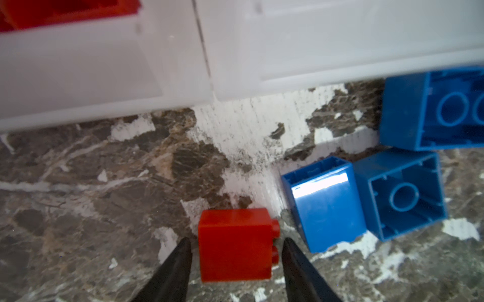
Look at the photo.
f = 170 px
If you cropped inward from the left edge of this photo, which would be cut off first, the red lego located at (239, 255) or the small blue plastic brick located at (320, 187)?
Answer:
The red lego.
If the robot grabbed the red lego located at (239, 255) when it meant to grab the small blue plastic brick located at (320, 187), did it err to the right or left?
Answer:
Left.
